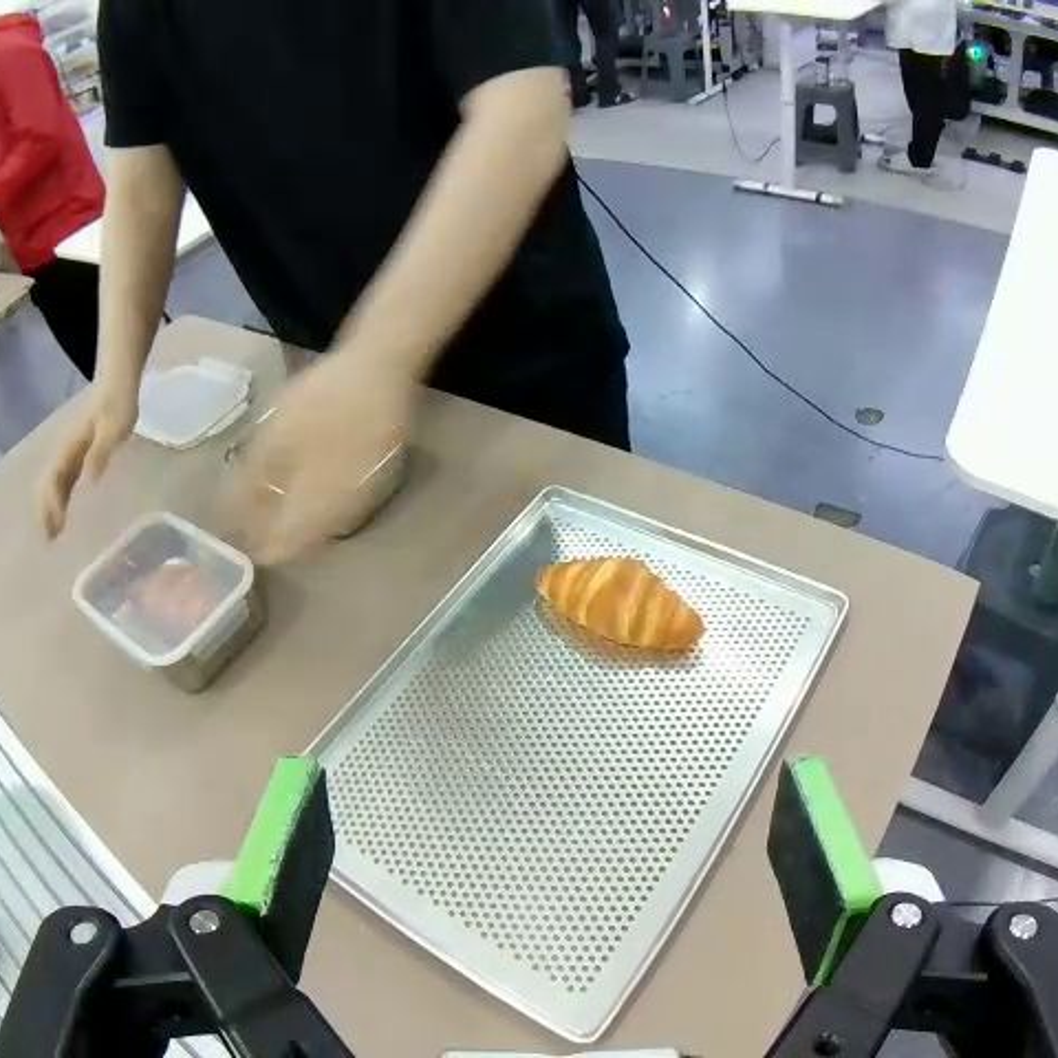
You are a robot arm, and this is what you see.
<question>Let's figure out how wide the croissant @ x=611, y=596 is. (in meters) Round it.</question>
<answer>Approximately 0.06 metres.</answer>
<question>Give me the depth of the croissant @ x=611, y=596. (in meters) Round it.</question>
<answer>Approximately 0.62 metres.</answer>
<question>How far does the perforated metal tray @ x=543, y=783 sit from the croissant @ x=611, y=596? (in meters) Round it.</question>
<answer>Approximately 0.15 metres.</answer>
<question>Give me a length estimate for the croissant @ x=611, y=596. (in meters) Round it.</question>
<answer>Approximately 0.14 metres.</answer>
